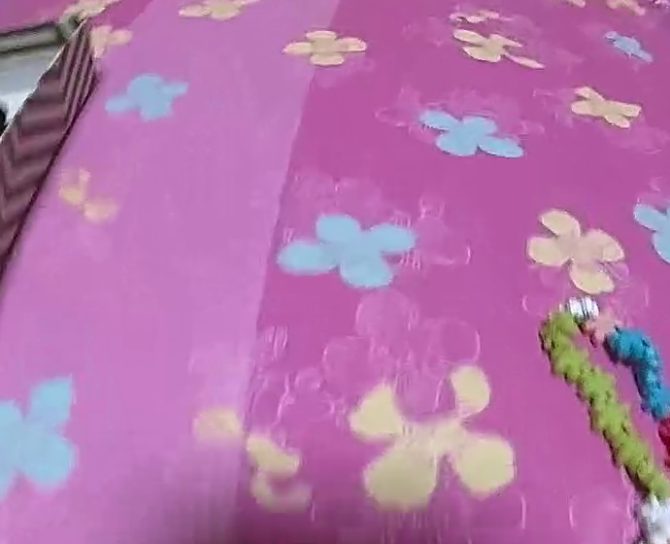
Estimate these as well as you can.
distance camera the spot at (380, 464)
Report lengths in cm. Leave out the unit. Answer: 15.1
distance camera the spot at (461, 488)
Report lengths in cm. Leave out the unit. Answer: 14.7
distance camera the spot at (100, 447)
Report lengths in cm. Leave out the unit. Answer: 15.1
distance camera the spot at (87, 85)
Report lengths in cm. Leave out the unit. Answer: 26.0
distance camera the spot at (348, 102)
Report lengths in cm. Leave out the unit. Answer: 26.4
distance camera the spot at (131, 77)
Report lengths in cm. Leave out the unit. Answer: 27.5
